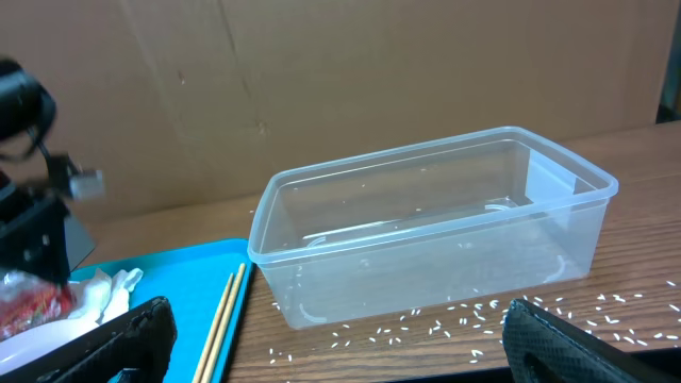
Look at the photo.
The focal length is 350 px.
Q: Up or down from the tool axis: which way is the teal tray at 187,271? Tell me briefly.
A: It's down.
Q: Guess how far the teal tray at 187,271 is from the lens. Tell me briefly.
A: Approximately 46.2 cm.
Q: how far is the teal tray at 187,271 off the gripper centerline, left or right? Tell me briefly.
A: Roughly 20.3 cm left for the teal tray at 187,271.
